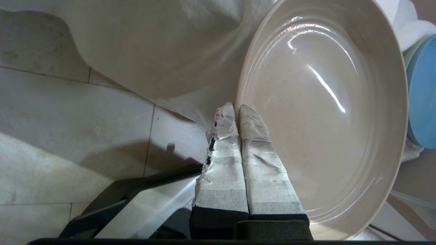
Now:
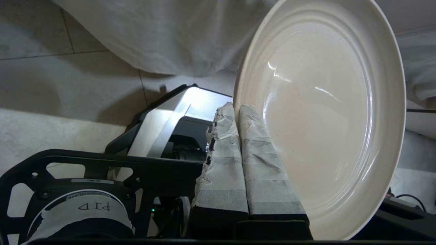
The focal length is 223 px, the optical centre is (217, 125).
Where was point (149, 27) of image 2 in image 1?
[184, 101]
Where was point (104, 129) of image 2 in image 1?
[85, 175]
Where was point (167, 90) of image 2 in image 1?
[175, 151]
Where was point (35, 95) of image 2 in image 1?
[21, 116]
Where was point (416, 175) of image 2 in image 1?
out of view
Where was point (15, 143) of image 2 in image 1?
out of view
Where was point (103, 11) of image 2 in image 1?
[136, 70]
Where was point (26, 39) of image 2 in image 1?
[41, 53]
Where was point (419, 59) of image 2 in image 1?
out of view
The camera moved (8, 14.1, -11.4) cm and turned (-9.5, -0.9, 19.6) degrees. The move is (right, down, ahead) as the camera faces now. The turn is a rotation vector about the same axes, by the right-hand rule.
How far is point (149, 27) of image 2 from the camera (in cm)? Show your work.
Match in image 1: (184, 101)
Lens distortion: small
Corrected for the turn = (184, 101) rotated by (9.5, 0.9, -19.6) degrees = (174, 76)
Shift in y = 76 - 27 = 49 px
Pixels from centre = 76 - 125 = -49 px
Depth = (focal length * move down - pixels from centre * move ahead) / shift = (223 * 14.1 - (-49) * (-11.4)) / 49 = (3144.3 - 558.6) / 49 = 2585.7 / 49 = 52.8 cm
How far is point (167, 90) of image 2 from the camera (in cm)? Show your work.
Match in image 1: (175, 151)
Lens distortion: small
Corrected for the turn = (175, 151) rotated by (9.5, 0.9, -19.6) degrees = (184, 126)
Shift in y = 126 - 90 = 36 px
Pixels from centre = 126 - 125 = 1 px
Depth = (focal length * move down - pixels from centre * move ahead) / shift = (223 * 14.1 - 1 * (-11.4)) / 36 = (3144.3 - (-11.4)) / 36 = 3155.7 / 36 = 87.7 cm
